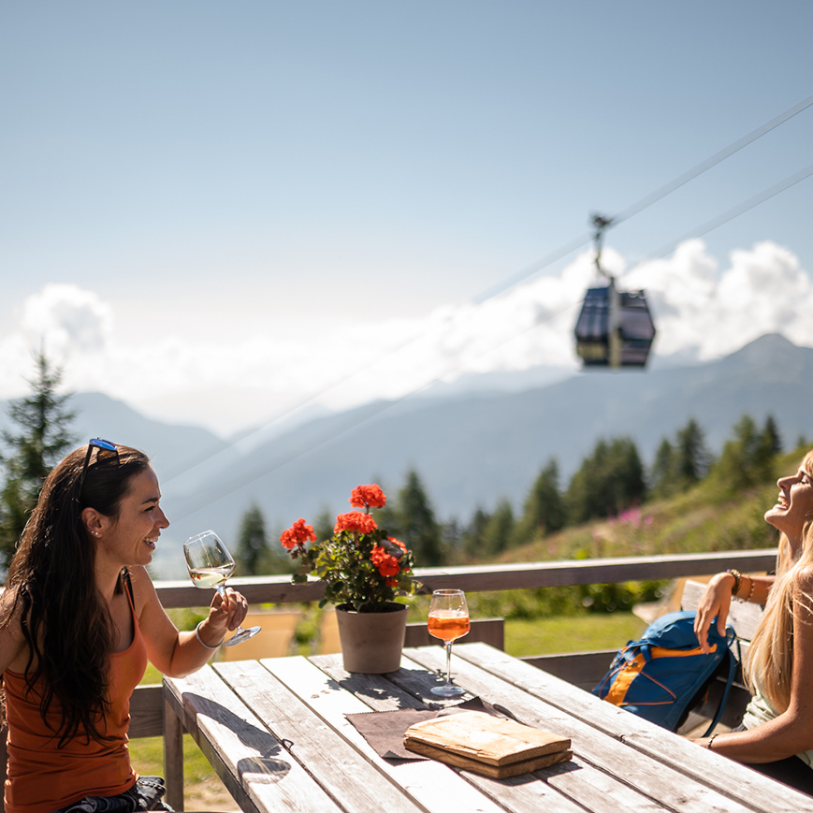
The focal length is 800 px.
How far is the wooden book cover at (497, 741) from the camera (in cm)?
171.3
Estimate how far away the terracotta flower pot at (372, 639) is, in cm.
239.6
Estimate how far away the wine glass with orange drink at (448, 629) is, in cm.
209.6
